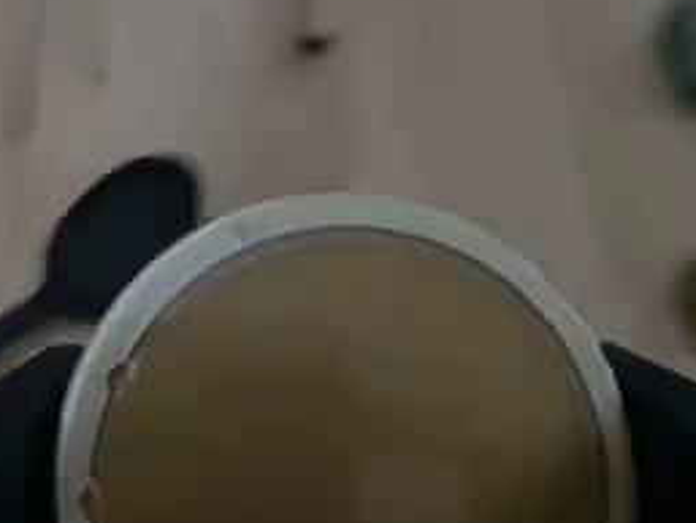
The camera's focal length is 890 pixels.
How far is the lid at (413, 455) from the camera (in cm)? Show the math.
Actual size ≈ 5.7 cm
Edges: (60, 455), (626, 455)
Size in the image = 626 - 60 = 566 px
Distance = focal length · actual size / size in the image = 890 · 5.7 / 566 = 9.0 cm
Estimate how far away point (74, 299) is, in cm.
47.3
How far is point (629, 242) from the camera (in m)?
0.332
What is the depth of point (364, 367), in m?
0.094
